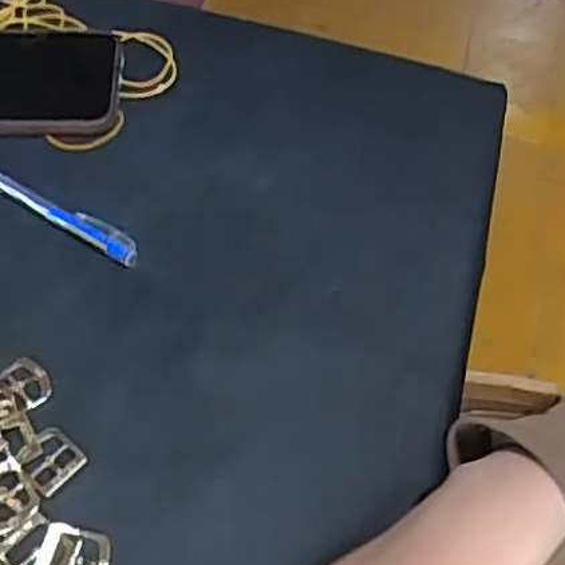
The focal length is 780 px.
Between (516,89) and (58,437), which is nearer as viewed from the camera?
(58,437)

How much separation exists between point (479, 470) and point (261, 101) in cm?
26.2

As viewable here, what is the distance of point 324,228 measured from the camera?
431 millimetres

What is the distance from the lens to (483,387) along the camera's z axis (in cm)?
45.4

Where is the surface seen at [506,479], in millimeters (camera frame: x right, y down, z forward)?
(91, 80, 311)

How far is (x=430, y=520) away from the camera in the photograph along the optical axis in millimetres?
303

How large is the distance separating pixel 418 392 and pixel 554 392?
12.3 cm

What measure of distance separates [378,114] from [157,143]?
136 mm

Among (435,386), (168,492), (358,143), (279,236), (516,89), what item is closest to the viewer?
(168,492)

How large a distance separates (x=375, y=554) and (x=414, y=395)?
97mm

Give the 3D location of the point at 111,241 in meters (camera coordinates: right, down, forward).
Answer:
(-0.088, -0.021, 0.406)

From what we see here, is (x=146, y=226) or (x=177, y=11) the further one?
(x=177, y=11)

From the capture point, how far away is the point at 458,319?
0.399 metres

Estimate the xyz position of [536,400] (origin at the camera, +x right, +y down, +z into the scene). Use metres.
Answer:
(0.151, 0.071, 0.459)

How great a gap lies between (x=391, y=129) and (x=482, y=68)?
1.293 m

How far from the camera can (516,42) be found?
171.0 cm

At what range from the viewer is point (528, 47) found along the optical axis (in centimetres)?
170.3

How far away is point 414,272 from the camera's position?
41.7 centimetres

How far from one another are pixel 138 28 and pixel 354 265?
8.24 inches

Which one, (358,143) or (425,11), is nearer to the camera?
(358,143)

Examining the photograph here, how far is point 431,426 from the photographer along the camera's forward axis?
368 mm

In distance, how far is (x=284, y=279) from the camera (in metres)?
0.410

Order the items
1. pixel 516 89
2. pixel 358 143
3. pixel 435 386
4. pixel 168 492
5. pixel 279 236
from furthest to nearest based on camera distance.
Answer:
pixel 516 89 → pixel 358 143 → pixel 279 236 → pixel 435 386 → pixel 168 492
